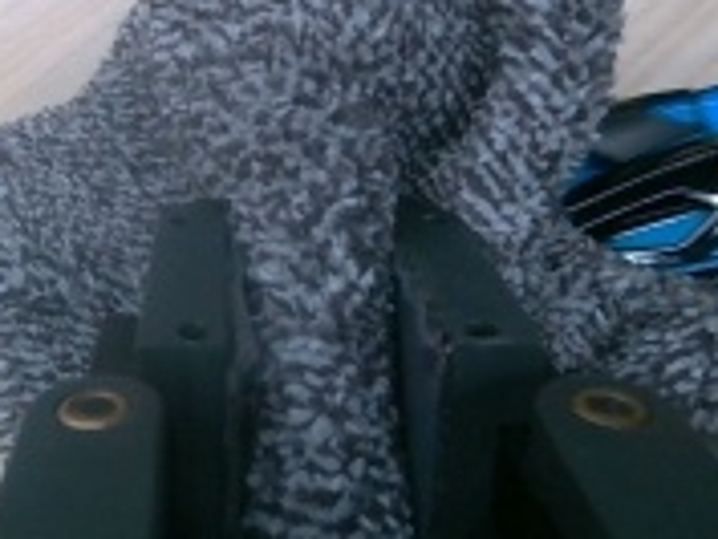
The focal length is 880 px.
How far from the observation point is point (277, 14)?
0.10 meters

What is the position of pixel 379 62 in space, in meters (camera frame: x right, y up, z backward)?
(0.002, 0.024, -0.100)

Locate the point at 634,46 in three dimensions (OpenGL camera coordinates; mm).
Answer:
(51, 43, -174)

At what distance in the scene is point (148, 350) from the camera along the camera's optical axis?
0.07 m

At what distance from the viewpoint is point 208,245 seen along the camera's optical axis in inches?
3.51

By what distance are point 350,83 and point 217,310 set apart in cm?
3.5

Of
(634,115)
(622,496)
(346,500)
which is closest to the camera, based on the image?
(622,496)

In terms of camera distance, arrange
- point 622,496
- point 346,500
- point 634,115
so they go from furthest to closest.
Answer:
point 634,115 → point 346,500 → point 622,496

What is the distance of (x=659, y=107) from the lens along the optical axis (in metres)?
0.14

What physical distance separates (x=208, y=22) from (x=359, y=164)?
0.03 m

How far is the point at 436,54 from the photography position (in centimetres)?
10.2

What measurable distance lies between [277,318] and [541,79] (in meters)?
0.04

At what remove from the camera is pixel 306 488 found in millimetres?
84

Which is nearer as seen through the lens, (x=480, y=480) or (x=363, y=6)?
(x=480, y=480)

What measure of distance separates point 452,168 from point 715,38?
98 mm

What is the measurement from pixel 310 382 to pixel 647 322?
0.04 meters

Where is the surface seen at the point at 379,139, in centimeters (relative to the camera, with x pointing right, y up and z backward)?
(0.2, 1.4, -9.8)

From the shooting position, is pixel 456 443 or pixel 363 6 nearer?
pixel 456 443

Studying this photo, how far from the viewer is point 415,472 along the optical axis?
0.276 ft

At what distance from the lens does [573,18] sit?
0.10 meters

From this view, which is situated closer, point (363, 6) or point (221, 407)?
point (221, 407)

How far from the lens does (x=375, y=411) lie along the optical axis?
3.46 inches

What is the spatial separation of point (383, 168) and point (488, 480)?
0.04m
